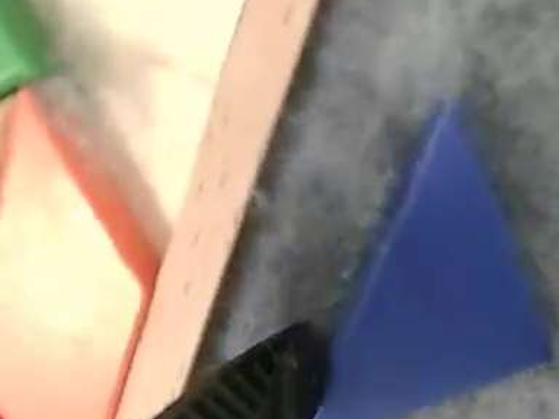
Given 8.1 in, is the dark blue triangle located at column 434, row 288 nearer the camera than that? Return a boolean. true
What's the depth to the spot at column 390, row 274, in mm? about 104 mm
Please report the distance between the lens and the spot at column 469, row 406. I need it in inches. about 4.7 in
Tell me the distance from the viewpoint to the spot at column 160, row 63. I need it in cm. about 10.3 cm
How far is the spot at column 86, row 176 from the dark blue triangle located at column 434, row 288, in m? about 0.056 m
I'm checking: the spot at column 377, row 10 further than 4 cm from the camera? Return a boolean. true
